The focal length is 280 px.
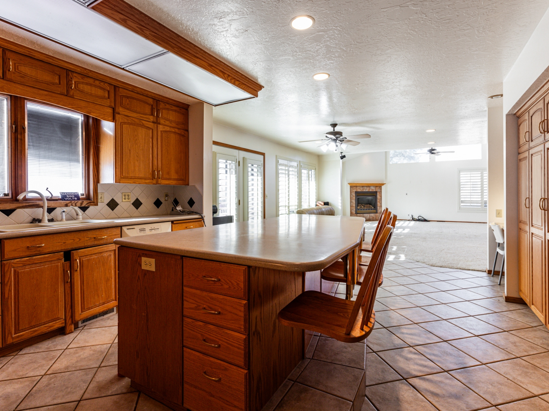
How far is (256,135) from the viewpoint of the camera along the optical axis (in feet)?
19.1

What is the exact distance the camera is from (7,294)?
193 cm

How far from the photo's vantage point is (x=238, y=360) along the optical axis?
3.96 feet

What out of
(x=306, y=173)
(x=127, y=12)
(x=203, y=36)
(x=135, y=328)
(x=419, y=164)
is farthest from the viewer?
(x=419, y=164)

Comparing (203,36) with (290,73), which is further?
(290,73)

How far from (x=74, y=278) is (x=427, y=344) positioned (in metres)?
2.77

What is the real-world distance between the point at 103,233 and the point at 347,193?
882 centimetres

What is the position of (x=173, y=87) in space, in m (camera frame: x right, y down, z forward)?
(-1.01, -1.19, 2.86)

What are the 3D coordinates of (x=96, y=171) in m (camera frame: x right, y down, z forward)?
(-1.89, -0.37, 3.02)

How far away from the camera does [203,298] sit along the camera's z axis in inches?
50.8

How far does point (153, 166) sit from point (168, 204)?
727 millimetres

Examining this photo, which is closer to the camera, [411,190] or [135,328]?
[135,328]

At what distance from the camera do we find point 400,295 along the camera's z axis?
10.1 feet

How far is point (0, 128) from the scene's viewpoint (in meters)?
2.30

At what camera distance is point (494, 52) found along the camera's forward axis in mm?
2398

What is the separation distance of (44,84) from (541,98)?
158 inches

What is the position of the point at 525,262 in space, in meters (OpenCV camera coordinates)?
(2.39, 0.54, 2.69)

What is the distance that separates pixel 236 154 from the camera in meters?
5.33

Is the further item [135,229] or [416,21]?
[135,229]

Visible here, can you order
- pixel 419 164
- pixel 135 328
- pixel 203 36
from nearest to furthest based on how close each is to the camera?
1. pixel 135 328
2. pixel 203 36
3. pixel 419 164

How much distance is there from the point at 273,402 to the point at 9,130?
2857 mm

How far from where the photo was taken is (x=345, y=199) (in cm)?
1017

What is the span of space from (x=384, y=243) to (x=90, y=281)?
241 centimetres
